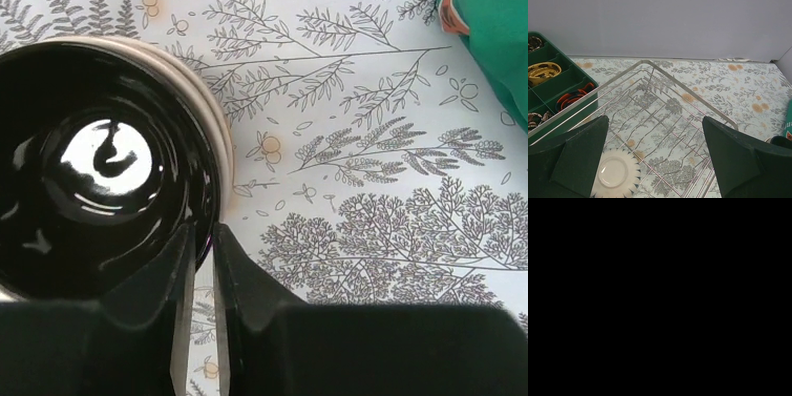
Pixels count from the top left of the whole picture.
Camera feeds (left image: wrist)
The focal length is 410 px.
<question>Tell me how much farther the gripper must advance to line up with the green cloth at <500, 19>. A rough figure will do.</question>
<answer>approx. 6 centimetres</answer>
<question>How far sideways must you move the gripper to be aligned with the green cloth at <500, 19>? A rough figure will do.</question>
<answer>11 centimetres to the right</answer>
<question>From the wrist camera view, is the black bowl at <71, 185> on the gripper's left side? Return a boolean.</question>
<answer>true</answer>
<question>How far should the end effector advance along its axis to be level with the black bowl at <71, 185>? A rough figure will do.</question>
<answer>approx. 5 centimetres</answer>
